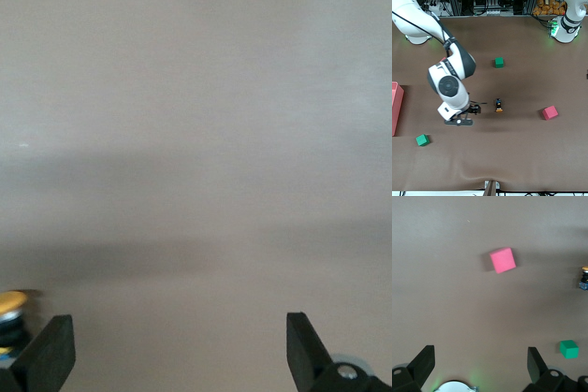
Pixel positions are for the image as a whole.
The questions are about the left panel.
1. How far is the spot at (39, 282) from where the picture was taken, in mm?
343 millimeters
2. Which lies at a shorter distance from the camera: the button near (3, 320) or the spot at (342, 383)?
the spot at (342, 383)
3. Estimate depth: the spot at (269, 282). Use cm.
33.8 centimeters
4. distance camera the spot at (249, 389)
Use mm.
358 millimeters
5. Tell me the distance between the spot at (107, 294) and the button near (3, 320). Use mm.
89 millimeters
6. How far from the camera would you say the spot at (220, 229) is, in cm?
33.0 centimeters
